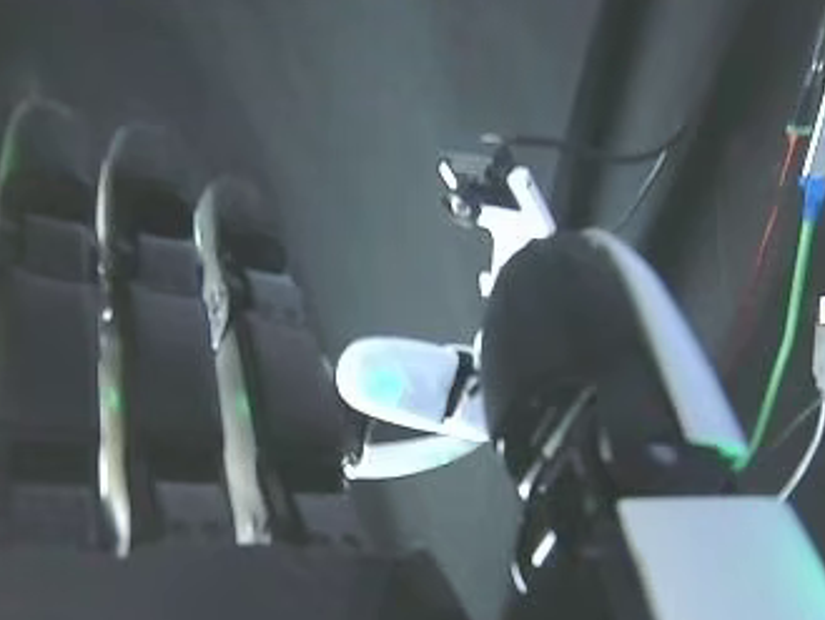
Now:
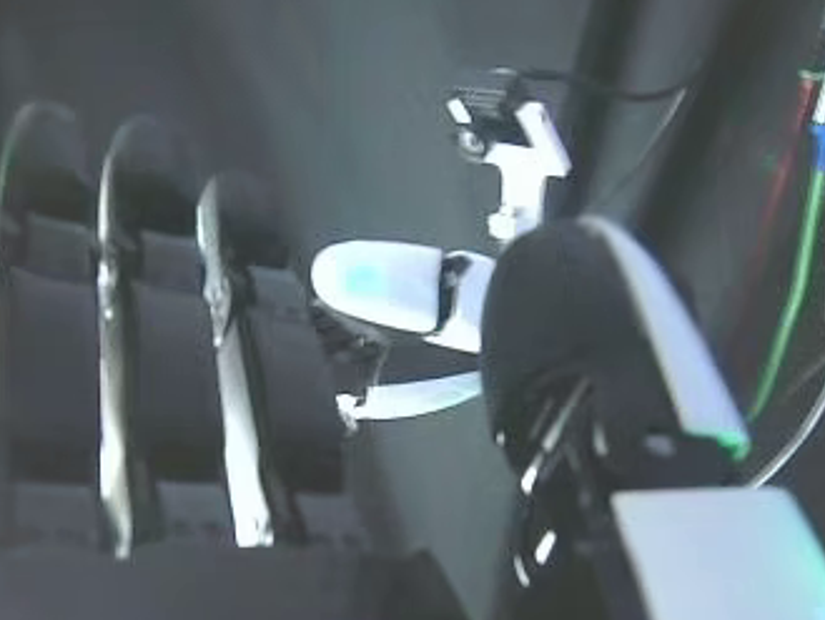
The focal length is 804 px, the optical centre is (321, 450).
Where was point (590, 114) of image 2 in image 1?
[581, 177]
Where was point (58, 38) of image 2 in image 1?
[67, 89]
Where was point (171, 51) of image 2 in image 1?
[176, 103]
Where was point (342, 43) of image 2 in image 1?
[341, 98]
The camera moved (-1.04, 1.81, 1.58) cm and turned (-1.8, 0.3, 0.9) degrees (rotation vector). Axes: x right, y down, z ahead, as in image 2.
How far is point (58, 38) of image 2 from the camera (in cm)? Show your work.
Same point in image 1: (67, 89)
Lens distortion: too large to triangulate
Depth: about 83.2 cm
